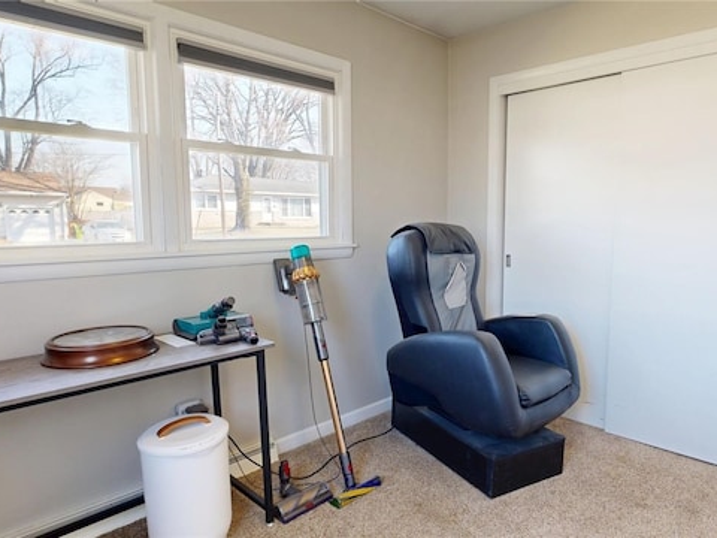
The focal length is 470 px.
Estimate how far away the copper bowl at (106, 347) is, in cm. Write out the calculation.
Opposite edges: (41, 359), (158, 344)
True size: about 39.2 cm
Apparent size = sqrt((158 - 41)^2 + (359 - 344)^2) = 118 px
Depth = focal length * true size / apparent size = 470 * 39.2 / 118 = 156.1 cm
